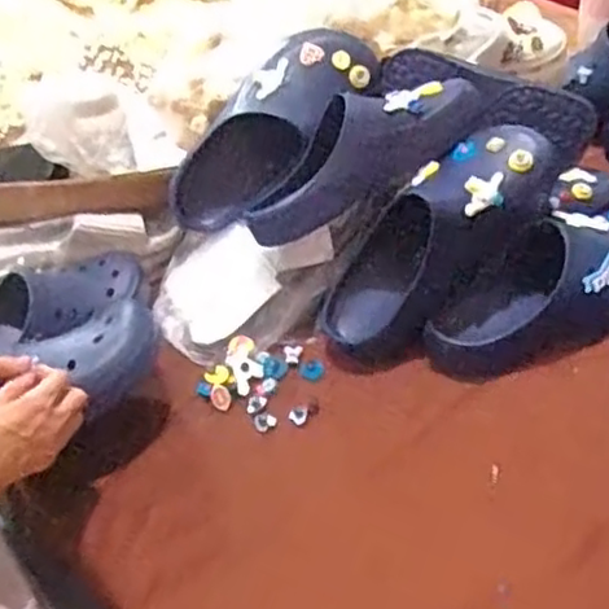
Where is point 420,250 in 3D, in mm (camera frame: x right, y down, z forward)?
(119, -55, 835)

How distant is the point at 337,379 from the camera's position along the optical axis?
86.0 cm

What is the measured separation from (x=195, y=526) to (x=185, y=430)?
4.17 inches

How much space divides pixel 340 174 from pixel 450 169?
0.12 m

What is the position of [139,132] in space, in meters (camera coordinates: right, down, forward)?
(-0.219, -0.228, 1.094)

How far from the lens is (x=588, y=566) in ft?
2.25

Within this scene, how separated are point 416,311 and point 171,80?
459 millimetres

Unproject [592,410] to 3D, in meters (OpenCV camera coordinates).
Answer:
(0.284, 0.104, 0.796)

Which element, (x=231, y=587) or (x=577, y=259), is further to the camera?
(x=577, y=259)

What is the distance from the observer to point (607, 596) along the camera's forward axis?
665 mm

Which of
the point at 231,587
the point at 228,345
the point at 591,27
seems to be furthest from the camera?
the point at 591,27

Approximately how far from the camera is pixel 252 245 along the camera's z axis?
925 millimetres

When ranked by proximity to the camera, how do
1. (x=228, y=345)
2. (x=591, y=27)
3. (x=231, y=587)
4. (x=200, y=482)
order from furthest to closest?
1. (x=591, y=27)
2. (x=228, y=345)
3. (x=200, y=482)
4. (x=231, y=587)

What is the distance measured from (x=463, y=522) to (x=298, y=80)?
0.53m

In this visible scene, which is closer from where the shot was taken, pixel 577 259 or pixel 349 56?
pixel 577 259

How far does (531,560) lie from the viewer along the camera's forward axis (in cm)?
69.6

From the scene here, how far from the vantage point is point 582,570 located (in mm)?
683

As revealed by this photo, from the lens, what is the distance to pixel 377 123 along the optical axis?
865 millimetres

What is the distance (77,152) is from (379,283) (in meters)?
0.45

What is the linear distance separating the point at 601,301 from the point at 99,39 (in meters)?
0.94

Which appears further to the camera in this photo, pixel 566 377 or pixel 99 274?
pixel 99 274

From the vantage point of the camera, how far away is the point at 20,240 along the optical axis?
0.95m

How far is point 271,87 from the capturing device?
934mm
